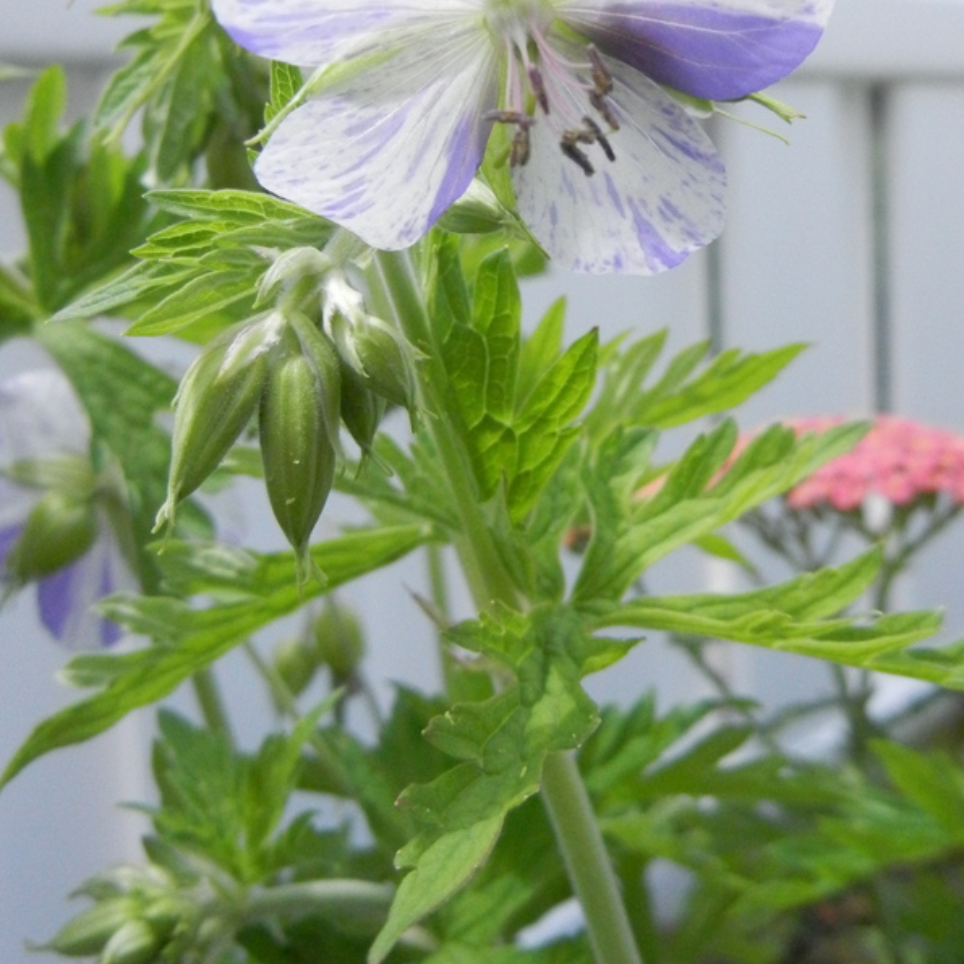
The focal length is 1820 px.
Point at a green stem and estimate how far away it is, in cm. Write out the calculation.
Position in the image: (446, 438)
Edge pixels: (396, 251), (494, 603)
Span in pixels = sqrt((494 - 396)**2 + (603 - 251)**2) = 365 px
True span ~ 2.5 cm
Distance from the camera = focal length * true span / span in pixels = 1820 * 2.5 / 365 = 12.5 cm
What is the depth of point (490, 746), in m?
0.116
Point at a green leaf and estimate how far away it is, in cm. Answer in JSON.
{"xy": [831, 634], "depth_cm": 12.4}
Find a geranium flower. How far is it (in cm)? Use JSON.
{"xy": [524, 25], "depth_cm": 11.4}
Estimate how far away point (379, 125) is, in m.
0.108
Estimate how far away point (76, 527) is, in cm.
16.3
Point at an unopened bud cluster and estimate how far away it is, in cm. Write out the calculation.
Position in the image: (287, 389)
Edge pixels: (169, 519), (350, 285)
Span in pixels = sqrt((350 - 169)**2 + (519 - 285)**2) = 296 px
True span ~ 1.8 cm
Distance from the camera = focal length * true span / span in pixels = 1820 * 1.8 / 296 = 11.1 cm
